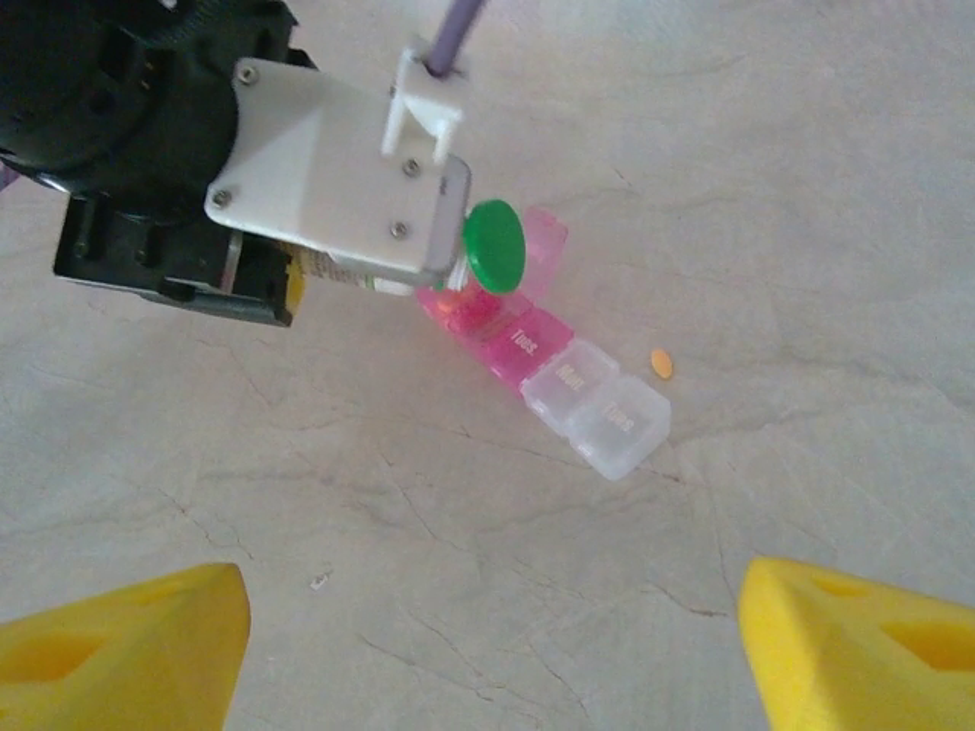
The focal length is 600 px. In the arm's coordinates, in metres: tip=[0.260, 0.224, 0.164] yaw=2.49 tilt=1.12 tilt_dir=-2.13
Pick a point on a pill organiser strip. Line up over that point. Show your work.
Pill organiser strip: pixel (587, 399)
Going straight down, the gripper lands at: (572, 718)
Error right in the image ~ 0.018 m
Error up in the image ~ 0.116 m
Image right, in the arm's axes = (cos(yaw), sin(yaw)) = (cos(2.49), sin(2.49)) = (-0.795, 0.606)
Image up, in the arm's axes = (-sin(yaw), cos(yaw)) = (-0.606, -0.795)
Move = error right * image right + error up * image up = 0.018 * (-0.795, 0.606) + 0.116 * (-0.606, -0.795) = (-0.085, -0.081) m
Goal = tip + move = (0.260, 0.224) + (-0.085, -0.081) = (0.175, 0.143) m
Length of the move = sqrt((-0.085)**2 + (-0.081)**2) = 0.117 m
Lined up before the move (within 0.02 m)? 0.117 >= 0.02, so no
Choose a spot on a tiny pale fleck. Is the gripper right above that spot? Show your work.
Tiny pale fleck: pixel (322, 577)
Going straight down, the gripper lands at: (572, 718)
Error right in the image ~ -0.105 m
Error up in the image ~ 0.057 m
Image right, in the arm's axes = (cos(yaw), sin(yaw)) = (cos(2.49), sin(2.49)) = (-0.795, 0.606)
Image up, in the arm's axes = (-sin(yaw), cos(yaw)) = (-0.606, -0.795)
Move = error right * image right + error up * image up = -0.105 * (-0.795, 0.606) + 0.057 * (-0.606, -0.795) = (0.049, -0.109) m
Goal = tip + move = (0.260, 0.224) + (0.049, -0.109) = (0.309, 0.115) m
Length of the move = sqrt(0.049**2 + (-0.109)**2) = 0.120 m
Lined up (within 0.02 m)? 0.120 >= 0.02, so no
